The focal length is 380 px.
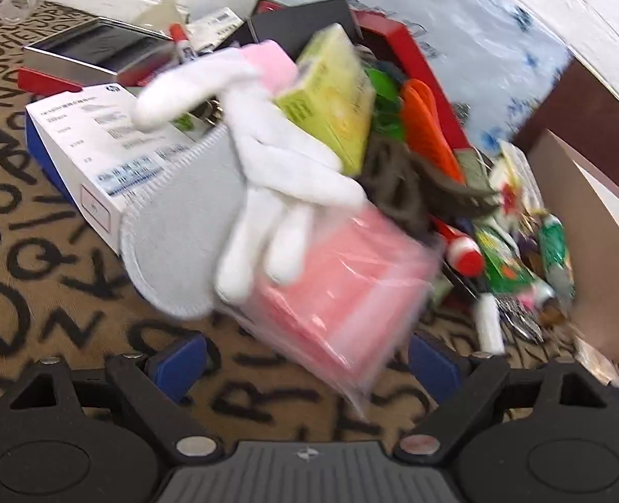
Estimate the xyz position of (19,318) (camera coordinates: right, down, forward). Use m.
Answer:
(-0.122, 0.029, 0.124)

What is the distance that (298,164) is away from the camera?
0.576 ft

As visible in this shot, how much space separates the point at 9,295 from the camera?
127 mm

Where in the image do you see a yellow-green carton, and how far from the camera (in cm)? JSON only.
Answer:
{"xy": [333, 97], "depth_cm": 21.1}

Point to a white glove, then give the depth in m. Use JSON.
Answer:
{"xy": [282, 153], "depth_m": 0.176}

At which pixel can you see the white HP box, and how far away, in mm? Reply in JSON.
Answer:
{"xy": [109, 143], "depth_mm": 177}

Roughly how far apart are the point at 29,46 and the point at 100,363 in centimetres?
25.9

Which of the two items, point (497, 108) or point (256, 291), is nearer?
point (256, 291)

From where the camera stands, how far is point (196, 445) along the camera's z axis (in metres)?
0.06

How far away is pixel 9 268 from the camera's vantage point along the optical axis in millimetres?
136

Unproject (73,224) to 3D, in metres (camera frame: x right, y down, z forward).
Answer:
(-0.124, -0.014, 0.172)

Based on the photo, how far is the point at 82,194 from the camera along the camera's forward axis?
167 millimetres

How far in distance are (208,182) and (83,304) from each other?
0.08m

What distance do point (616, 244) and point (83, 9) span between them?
0.75 metres

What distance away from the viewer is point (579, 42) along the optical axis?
375 millimetres

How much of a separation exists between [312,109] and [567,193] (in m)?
0.33

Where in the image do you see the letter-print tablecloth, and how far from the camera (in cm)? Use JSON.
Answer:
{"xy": [7, 266], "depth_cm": 13.6}

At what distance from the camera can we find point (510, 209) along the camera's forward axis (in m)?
0.31

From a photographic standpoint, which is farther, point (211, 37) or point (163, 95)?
point (211, 37)

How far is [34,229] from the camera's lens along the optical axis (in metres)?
0.16

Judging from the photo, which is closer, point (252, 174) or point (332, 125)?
point (252, 174)
